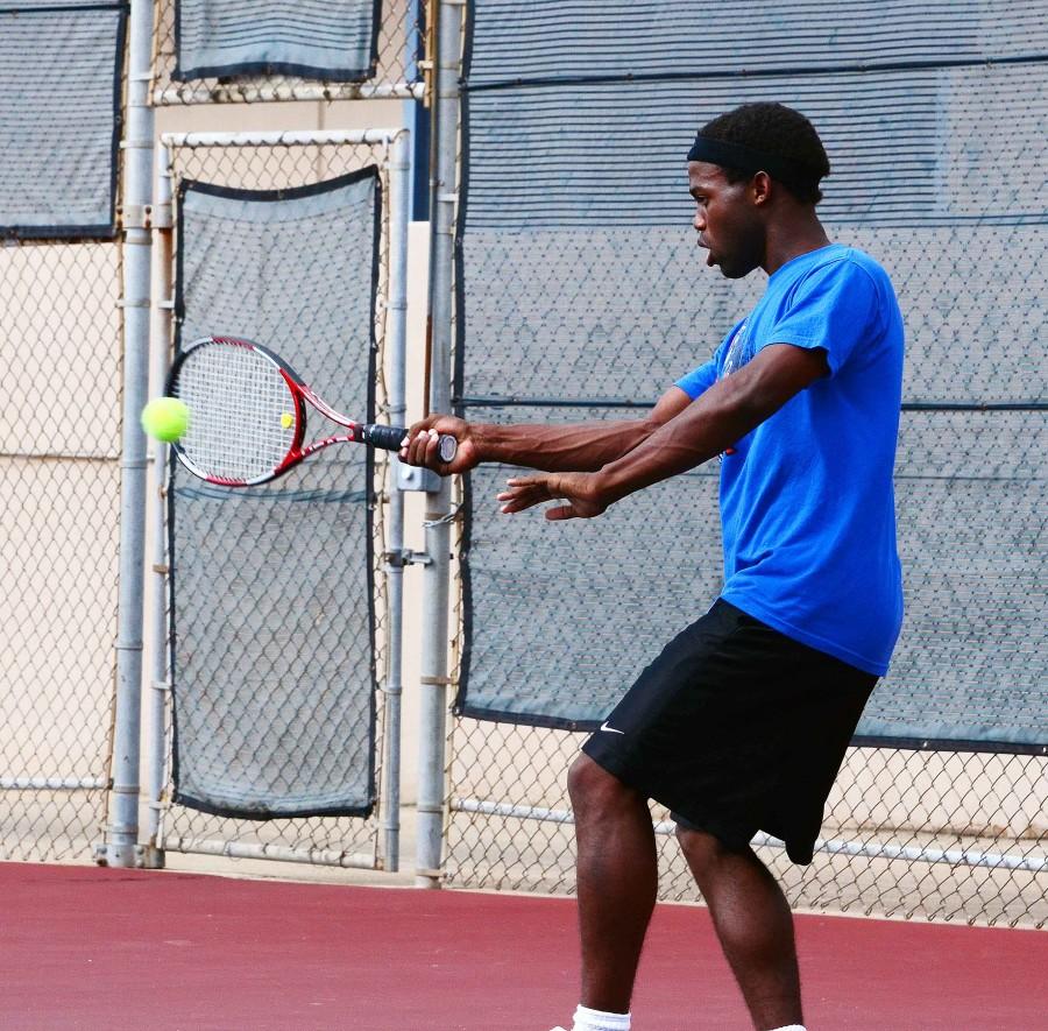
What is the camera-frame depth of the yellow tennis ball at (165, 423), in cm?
1089.8
